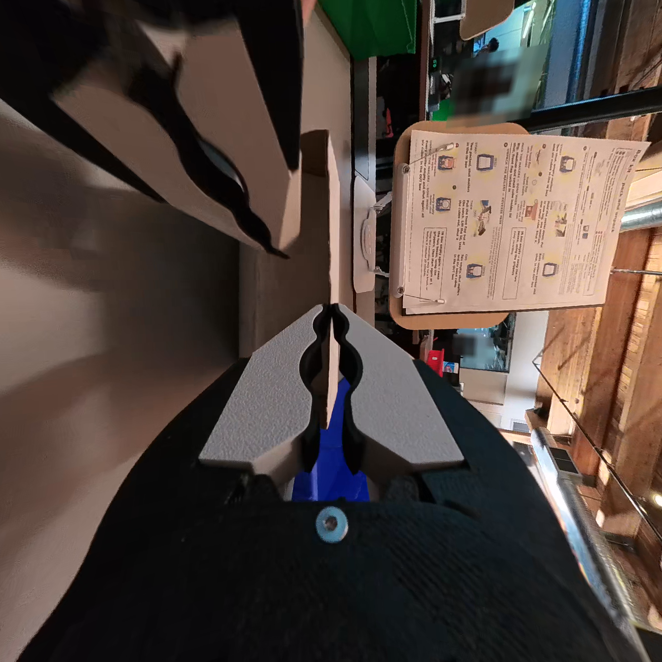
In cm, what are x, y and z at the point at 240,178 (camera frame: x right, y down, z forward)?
(-3.4, -5.7, 10.4)

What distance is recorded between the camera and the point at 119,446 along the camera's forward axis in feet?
0.571

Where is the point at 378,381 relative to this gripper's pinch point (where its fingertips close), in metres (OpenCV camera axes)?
(0.015, 0.030, -0.067)

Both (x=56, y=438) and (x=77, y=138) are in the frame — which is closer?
(x=77, y=138)

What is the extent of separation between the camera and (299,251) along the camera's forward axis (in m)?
0.163

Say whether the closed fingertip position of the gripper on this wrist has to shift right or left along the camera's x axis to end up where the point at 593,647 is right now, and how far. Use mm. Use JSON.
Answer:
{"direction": "right", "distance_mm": 36}

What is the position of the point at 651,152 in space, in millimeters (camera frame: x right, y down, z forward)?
(3569, -1985, 3096)

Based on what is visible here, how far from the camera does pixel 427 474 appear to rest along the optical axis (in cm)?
6.2

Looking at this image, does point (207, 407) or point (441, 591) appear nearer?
point (441, 591)

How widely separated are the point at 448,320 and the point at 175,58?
52.3 centimetres

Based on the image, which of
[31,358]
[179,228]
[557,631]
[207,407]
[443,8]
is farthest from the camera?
[443,8]

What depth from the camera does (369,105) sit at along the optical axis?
58.3 centimetres

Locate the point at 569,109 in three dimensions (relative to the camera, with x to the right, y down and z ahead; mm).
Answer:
(572, -532, 668)

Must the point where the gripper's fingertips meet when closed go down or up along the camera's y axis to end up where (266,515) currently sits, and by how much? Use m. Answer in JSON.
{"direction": "down", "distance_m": 0.048}

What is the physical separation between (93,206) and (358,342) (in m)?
0.167

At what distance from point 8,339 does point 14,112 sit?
10.2 cm

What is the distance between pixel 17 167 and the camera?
0.126m

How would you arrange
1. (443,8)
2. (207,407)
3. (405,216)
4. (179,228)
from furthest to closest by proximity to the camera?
1. (443,8)
2. (405,216)
3. (179,228)
4. (207,407)

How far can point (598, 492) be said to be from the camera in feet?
15.093

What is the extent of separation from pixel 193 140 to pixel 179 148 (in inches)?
0.48

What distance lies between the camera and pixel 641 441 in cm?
354.9

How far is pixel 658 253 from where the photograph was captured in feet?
12.231

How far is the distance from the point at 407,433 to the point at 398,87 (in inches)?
99.46

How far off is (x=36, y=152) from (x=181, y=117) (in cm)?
9.6

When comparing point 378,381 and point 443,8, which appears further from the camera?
point 443,8

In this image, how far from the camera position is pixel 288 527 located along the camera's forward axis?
49 millimetres

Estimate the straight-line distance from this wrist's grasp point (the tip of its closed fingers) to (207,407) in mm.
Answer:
90
